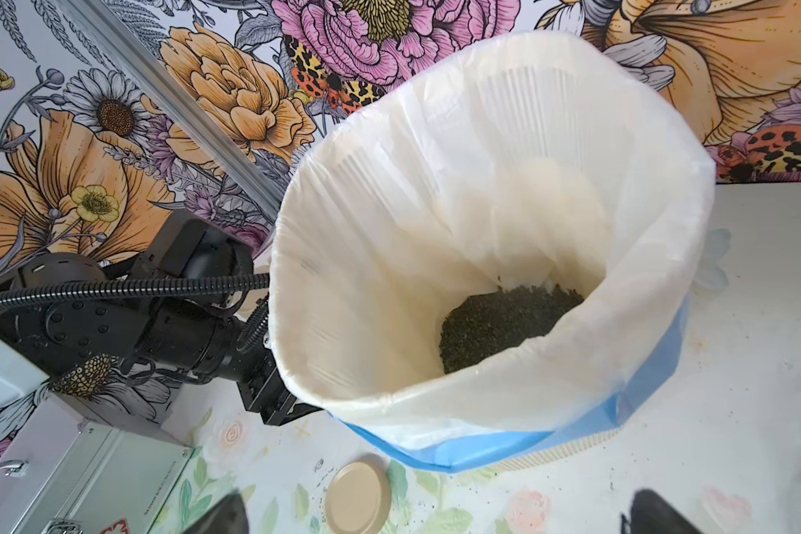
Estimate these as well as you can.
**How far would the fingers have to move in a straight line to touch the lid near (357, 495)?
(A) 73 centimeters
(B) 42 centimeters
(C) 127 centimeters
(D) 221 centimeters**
B

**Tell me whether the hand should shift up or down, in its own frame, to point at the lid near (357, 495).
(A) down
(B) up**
A

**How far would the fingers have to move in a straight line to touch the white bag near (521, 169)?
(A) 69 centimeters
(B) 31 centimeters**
B

